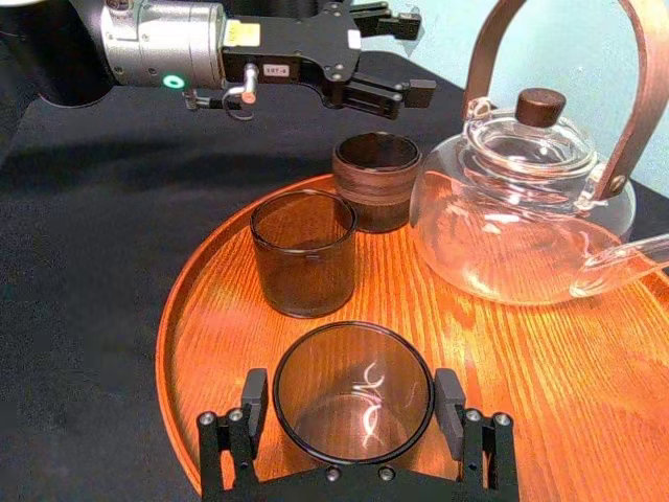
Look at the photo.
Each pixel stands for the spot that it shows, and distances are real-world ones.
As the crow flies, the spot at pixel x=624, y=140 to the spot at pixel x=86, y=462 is 31.1 cm.
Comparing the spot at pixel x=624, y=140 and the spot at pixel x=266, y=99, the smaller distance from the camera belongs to the spot at pixel x=624, y=140.
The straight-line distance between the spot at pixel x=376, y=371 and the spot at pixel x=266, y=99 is 49.5 cm.
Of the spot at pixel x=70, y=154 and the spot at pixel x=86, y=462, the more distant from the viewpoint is the spot at pixel x=70, y=154.
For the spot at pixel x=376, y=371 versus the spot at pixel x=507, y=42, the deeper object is the spot at pixel x=507, y=42.
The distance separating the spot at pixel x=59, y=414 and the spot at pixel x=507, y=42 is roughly 59.4 cm.
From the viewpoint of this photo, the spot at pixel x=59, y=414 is 22.4 cm away.
